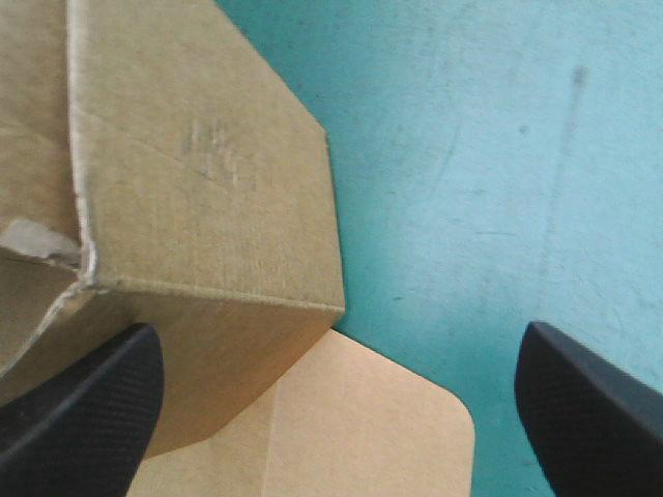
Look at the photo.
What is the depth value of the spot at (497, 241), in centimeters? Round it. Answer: 26 centimetres
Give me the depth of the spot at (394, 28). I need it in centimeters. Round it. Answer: 29 centimetres
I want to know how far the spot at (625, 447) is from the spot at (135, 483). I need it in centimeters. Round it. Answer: 27 centimetres
